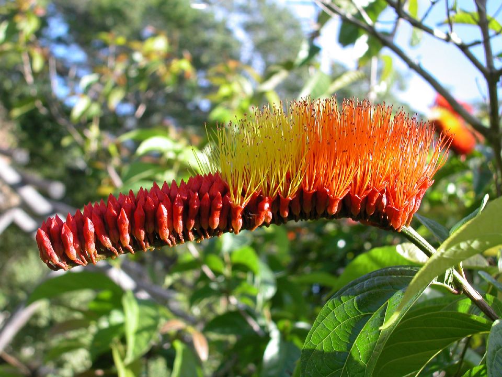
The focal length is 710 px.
What's the range from the camera to the surface at (389,218)?
a: 17.6in b: 9.1in
Answer:
b
Please report the distance between the lens and the dark stem segment near (456,276).
a: 4.0in b: 8.9in c: 6.0in d: 2.7in
Answer:
b
how far away is the surface at (160,220) from the camera in this shot
a: 17.4in b: 33.9in c: 8.9in d: 66.2in
Answer:
c
What's the camera depth reading for the surface at (331,190)?
a: 9.2in b: 4.2in c: 6.2in d: 2.8in
Answer:
a
How much is the distance from the dark stem segment near (456,276) to the surface at (160,220)?
a: 3.8in b: 2.1in
Answer:
a
What's the distance from my viewpoint to the surface at (355,314)?
a: 9.0in b: 4.9in
Answer:
a
Now find how far the surface at (331,190) is from the surface at (355,314).
a: 1.6in b: 1.1in
Answer:
a
